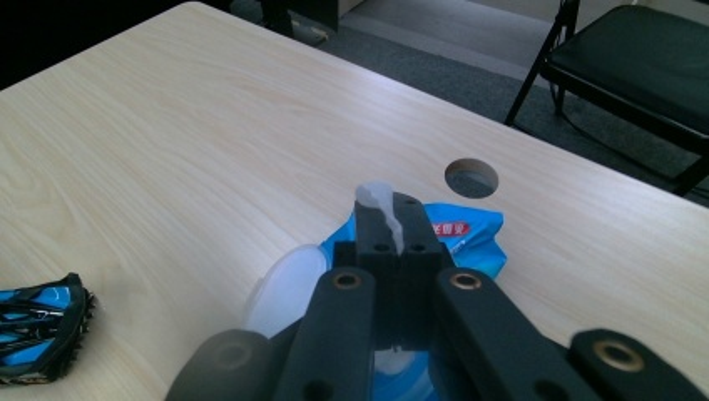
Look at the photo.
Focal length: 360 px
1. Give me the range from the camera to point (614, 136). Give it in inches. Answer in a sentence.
The z-distance from the camera to point (614, 136) is 48.5 inches.
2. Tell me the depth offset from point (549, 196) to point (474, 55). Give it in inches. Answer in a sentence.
The range offset of point (474, 55) beyond point (549, 196) is 47.8 inches.
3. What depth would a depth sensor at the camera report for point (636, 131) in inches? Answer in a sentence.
The depth of point (636, 131) is 48.8 inches.
